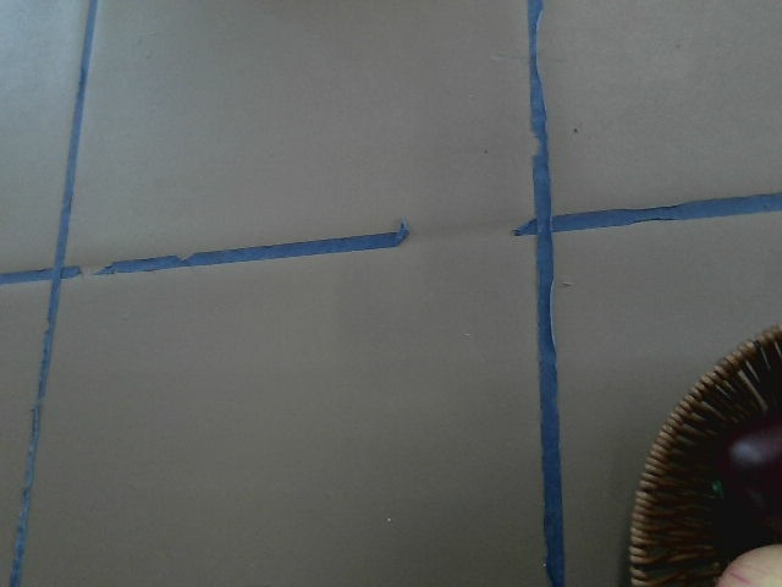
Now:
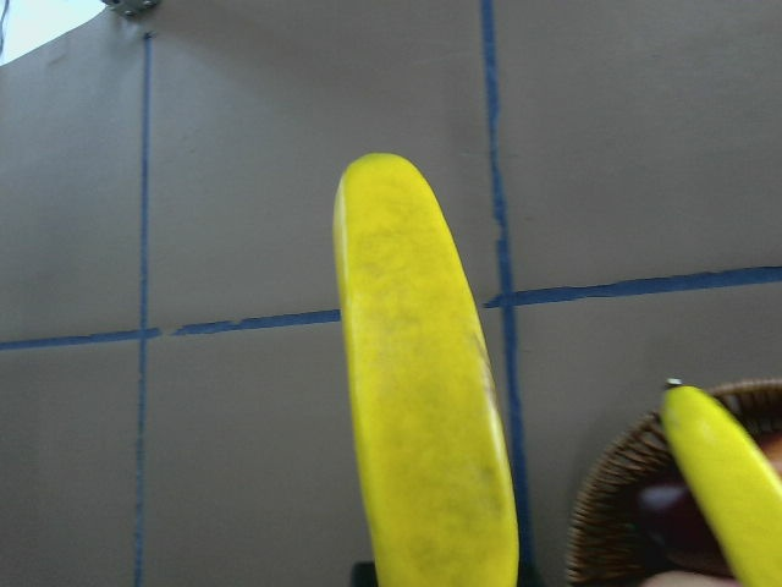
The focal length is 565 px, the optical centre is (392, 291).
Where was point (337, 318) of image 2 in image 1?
[321, 250]
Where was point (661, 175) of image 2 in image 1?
[738, 82]
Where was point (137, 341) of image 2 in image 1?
[49, 283]
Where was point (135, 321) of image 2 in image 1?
[49, 257]
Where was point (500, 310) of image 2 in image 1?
[534, 237]
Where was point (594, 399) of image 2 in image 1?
[654, 342]
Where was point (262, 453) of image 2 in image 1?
[205, 418]
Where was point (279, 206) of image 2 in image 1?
[253, 118]
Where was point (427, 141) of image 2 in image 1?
[447, 44]
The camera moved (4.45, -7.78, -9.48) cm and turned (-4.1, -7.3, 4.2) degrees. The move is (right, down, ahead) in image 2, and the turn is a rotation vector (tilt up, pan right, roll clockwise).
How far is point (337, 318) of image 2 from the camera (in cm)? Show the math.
In image 1: (321, 250)
Lens distortion: small
With the camera's turn undone = (321, 250) rotated by (4.1, 7.3, -4.2) degrees = (389, 212)
Shift in y = 212 - 318 = -106 px
Pixels from centre = 212 - 291 = -79 px
Depth = (focal length · move down - pixels from centre · move ahead) / shift = (565 · (-7.78) - (-79) · (-9.48)) / (-106) = (-4395.7 - 748.92) / (-106) = -5144.62 / (-106) = 48.5 cm
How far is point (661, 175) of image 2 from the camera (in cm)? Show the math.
In image 1: (738, 82)
Lens distortion: small
With the camera's turn undone = (738, 82) rotated by (4.1, 7.3, -4.2) degrees = (840, -19)
Shift in y = -19 - 175 = -194 px
Pixels from centre = -19 - 291 = -310 px
Depth = (focal length · move down - pixels from centre · move ahead) / shift = (565 · (-7.78) - (-310) · (-9.48)) / (-194) = (-4395.7 - 2938.8) / (-194) = -7334.5 / (-194) = 37.8 cm
